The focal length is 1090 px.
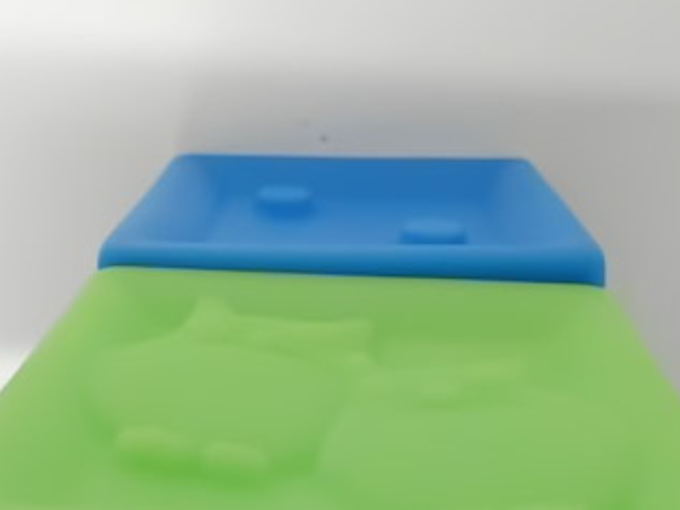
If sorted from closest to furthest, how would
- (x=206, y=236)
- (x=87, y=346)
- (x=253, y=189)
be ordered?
(x=87, y=346) < (x=206, y=236) < (x=253, y=189)

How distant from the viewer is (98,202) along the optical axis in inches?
6.51

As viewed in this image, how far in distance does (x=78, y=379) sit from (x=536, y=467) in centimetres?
3.5

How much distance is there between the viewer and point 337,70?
0.522 ft

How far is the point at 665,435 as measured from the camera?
80 mm

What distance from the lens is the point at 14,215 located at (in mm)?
166

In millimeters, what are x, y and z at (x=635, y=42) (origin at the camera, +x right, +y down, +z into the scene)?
(42, -30, 157)

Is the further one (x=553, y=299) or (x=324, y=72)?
(x=324, y=72)

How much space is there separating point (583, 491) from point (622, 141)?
0.096 metres

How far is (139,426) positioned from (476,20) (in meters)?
0.097

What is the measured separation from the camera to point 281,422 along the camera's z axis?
3.15 inches

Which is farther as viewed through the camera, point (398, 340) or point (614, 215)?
point (614, 215)

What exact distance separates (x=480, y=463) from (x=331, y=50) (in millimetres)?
94

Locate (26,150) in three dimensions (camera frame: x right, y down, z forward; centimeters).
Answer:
(-4.6, -1.5, 16.4)

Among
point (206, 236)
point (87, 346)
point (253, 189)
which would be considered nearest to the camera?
point (87, 346)

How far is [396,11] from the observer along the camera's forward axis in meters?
0.157

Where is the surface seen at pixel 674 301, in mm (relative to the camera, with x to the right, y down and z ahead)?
(51, 7, 167)

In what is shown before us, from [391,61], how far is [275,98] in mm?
18

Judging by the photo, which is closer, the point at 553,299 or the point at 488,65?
the point at 553,299

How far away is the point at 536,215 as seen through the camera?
13.0 centimetres

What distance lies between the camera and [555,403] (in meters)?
0.084

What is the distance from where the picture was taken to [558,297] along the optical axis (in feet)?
0.342

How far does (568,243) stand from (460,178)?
40 mm
